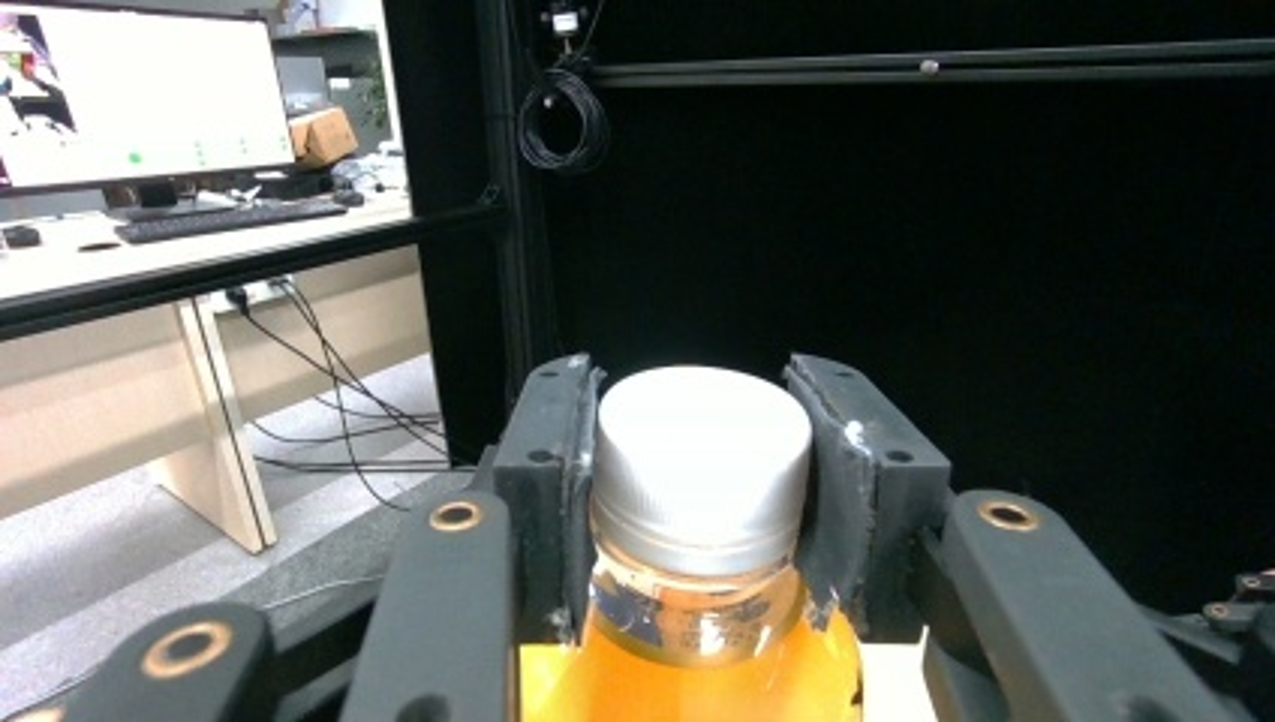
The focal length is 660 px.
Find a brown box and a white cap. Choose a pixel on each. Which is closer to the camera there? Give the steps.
Brown box: pixel (326, 142), depth ≈ 178.3 cm
White cap: pixel (663, 506), depth ≈ 7.0 cm
Depths: 7.0 < 178.3
Closer: white cap
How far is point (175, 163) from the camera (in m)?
1.496
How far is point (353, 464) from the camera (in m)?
1.874
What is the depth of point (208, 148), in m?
1.544
